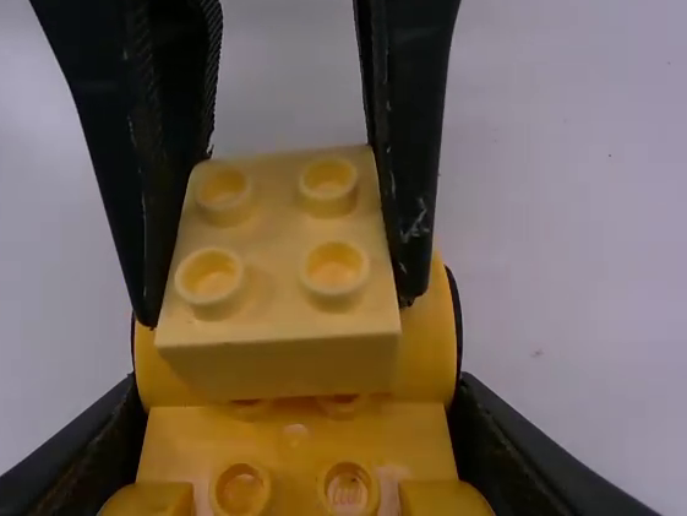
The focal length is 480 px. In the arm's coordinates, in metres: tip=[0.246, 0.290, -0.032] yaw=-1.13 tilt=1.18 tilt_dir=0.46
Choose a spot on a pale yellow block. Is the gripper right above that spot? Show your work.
Pale yellow block: pixel (281, 277)
Spot straight below the gripper: (300, 403)
Offset right in the picture ≈ -0.001 m
Offset up in the picture ≈ 0.003 m
Picture right, in the arm's axes = (cos(yaw), sin(yaw)) = (cos(-1.13), sin(-1.13)) = (0.427, -0.904)
Picture up, in the arm's axes = (-sin(yaw), cos(yaw)) = (0.904, 0.427)
Move = offset right · picture right + offset up · picture up = -0.001 · (0.427, -0.904) + 0.003 · (0.904, 0.427) = (0.002, 0.002) m
Target = tip + move = (0.246, 0.290) + (0.002, 0.002) = (0.248, 0.292) m
Length of the move = √(0.002² + 0.002²) = 0.003 m
Lined up (within 0.02 m)? 0.003 < 0.02, so yes
